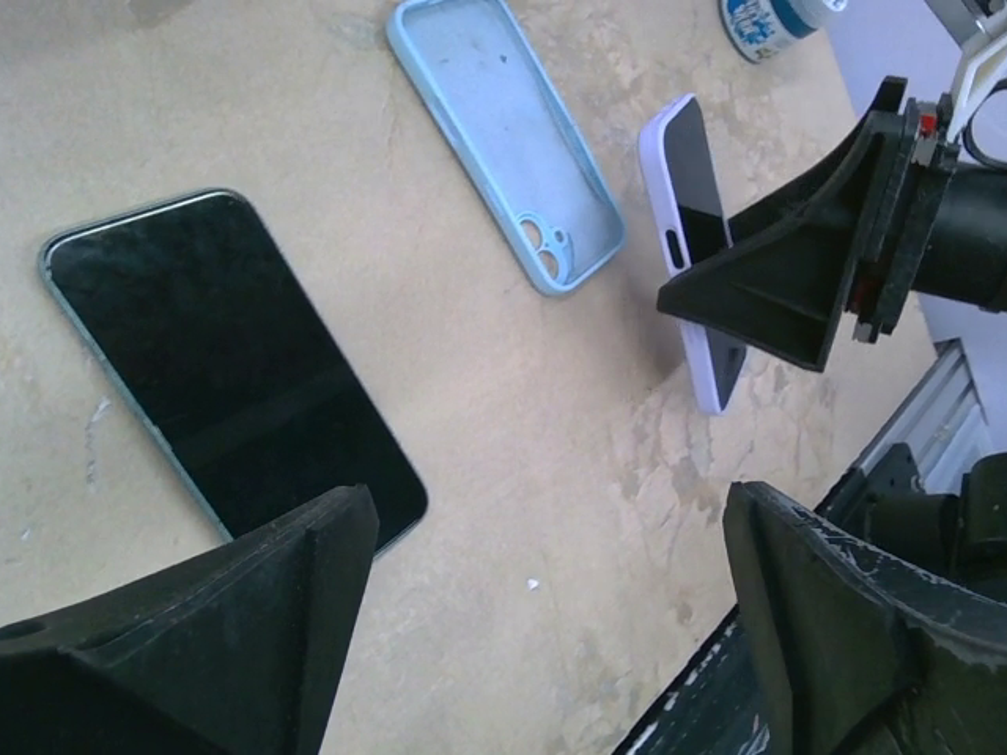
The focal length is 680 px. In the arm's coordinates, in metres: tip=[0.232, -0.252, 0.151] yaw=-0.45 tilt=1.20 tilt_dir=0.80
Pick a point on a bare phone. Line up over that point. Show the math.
Bare phone: pixel (225, 354)
Going straight down, the gripper lands at: (321, 521)
Offset right in the image ~ -0.042 m
Offset up in the image ~ 0.055 m
Image right, in the arm's axes = (cos(yaw), sin(yaw)) = (cos(-0.45), sin(-0.45)) = (0.900, -0.435)
Image up, in the arm's axes = (-sin(yaw), cos(yaw)) = (0.435, 0.900)
Move = offset right * image right + offset up * image up = -0.042 * (0.900, -0.435) + 0.055 * (0.435, 0.900) = (-0.014, 0.068) m
Goal = tip + move = (0.232, -0.252) + (-0.014, 0.068) = (0.218, -0.184) m
Length of the move = sqrt((-0.014)**2 + 0.068**2) = 0.069 m
Lined up already (within 0.02 m)? 0.069 >= 0.02, so no
